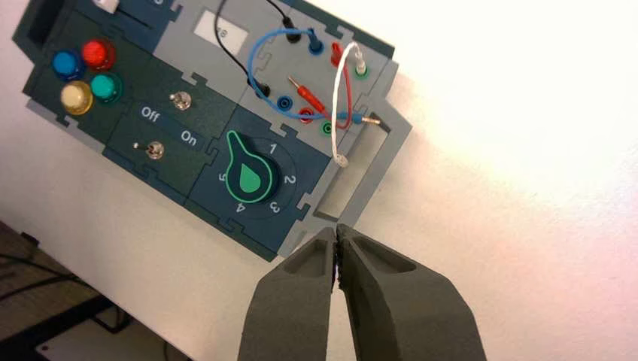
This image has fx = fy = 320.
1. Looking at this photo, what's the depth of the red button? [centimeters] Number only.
29.9
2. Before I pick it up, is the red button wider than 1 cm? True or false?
True.
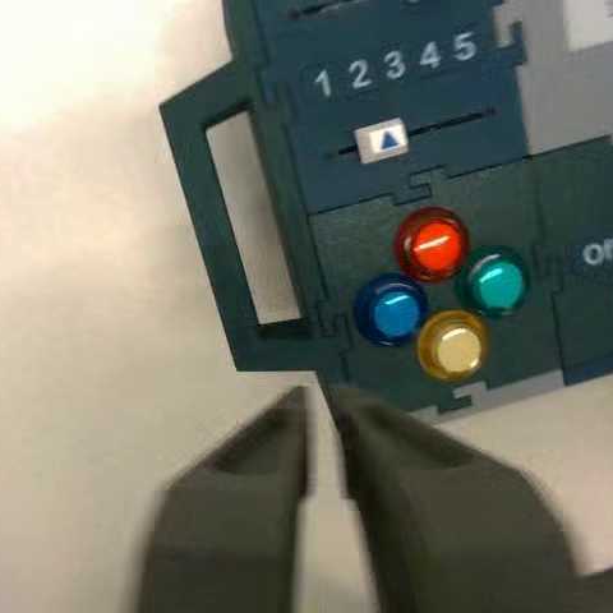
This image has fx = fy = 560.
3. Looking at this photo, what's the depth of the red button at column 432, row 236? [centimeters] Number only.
23.5
